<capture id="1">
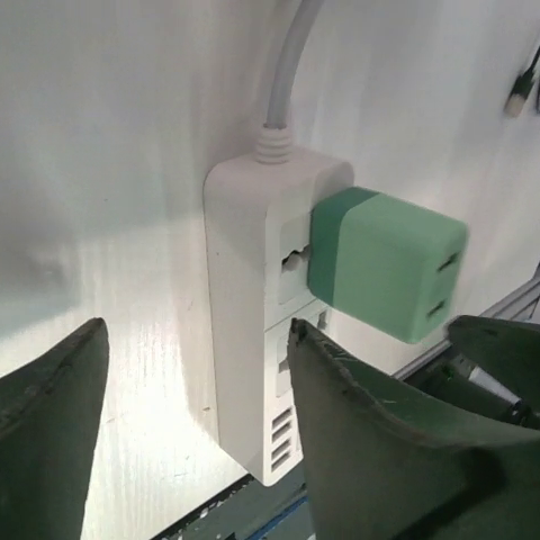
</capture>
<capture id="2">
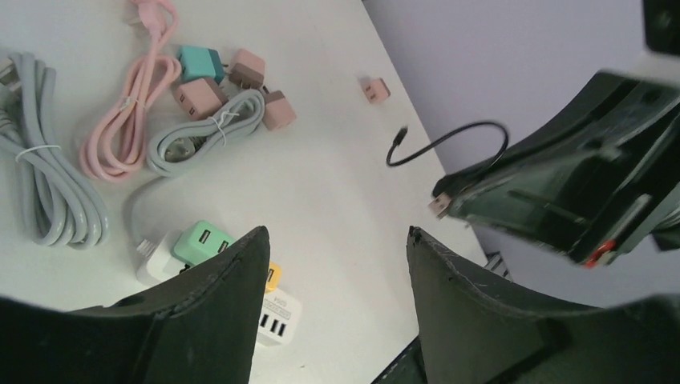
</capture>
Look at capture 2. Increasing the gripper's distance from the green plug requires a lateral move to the right.
